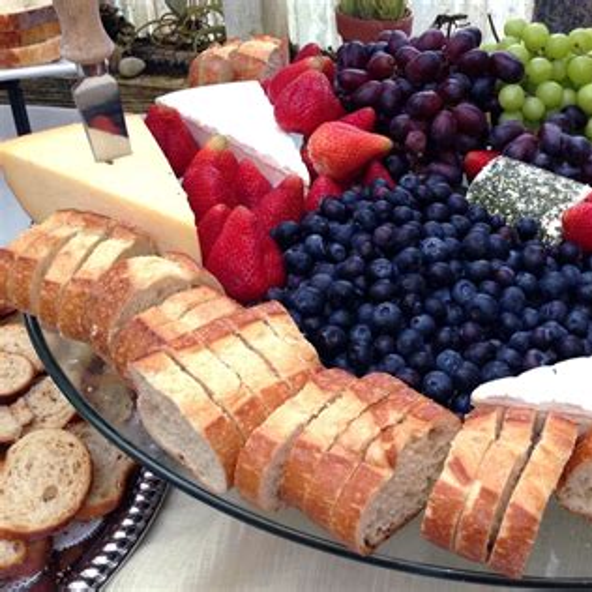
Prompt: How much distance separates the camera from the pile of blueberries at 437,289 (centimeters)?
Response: Close to 68.9 centimeters.

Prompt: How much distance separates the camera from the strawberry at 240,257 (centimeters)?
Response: Close to 69.5 centimeters.

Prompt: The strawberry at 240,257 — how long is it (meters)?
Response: Best guess, 0.047 meters.

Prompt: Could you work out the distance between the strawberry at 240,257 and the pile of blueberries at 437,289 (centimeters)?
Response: Estimated: 10.2 centimeters.

